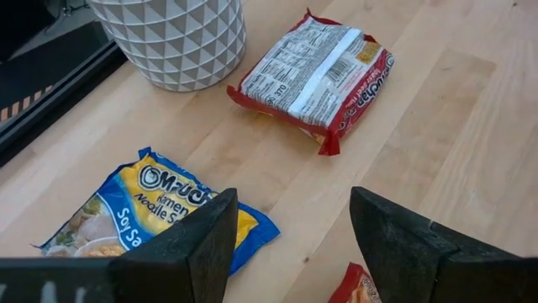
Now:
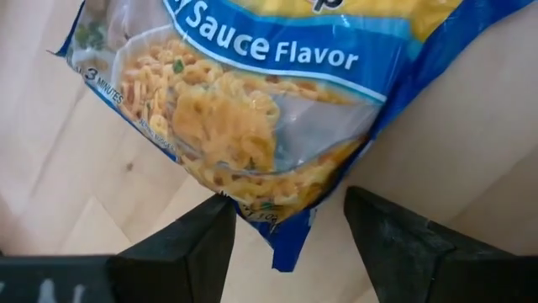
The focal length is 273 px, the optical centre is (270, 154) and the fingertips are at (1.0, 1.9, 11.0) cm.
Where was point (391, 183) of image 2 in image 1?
out of view
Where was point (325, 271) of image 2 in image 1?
out of view
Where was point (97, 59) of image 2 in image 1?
[65, 251]
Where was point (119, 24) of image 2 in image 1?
[84, 233]
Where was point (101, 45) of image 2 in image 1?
[70, 244]
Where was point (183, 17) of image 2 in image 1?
[124, 235]
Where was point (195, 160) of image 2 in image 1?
out of view
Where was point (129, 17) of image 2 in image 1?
[91, 229]
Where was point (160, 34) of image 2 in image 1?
[109, 240]
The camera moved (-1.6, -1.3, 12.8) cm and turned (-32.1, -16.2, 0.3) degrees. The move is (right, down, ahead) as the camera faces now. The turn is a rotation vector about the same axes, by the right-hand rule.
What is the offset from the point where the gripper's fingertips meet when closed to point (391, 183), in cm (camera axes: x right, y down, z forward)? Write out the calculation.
Same point in image 1: out of view, so can't triangulate
Depth ≈ 9.9 cm
Right of the camera = (x - centre x) × depth / focal length = (391 - 270) × 9.9 / 273 = 4.4 cm
Down from the camera = (y - centre y) × depth / focal length = (183 - 154) × 9.9 / 273 = 1.1 cm
Offset = (right, down, depth) - fingertips = (4.4, 1.1, 9.9) - (1.0, 1.9, 11.0) = (3.4, -0.8, -1.1) cm
If I closed now, would that point be between the fingertips? maybe
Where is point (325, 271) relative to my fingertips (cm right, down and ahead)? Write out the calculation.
Same point in image 1: out of view, so can't triangulate
Depth ≈ 11.1 cm
Right of the camera = (x - centre x) × depth / focal length = (325 - 270) × 11.1 / 273 = 2.2 cm
Down from the camera = (y - centre y) × depth / focal length = (271 - 154) × 11.1 / 273 = 4.8 cm
Offset = (right, down, depth) - fingertips = (2.2, 4.8, 11.1) - (1.0, 1.9, 11.0) = (1.2, 2.9, 0.1) cm
If I closed now, would that point be between the fingertips? no
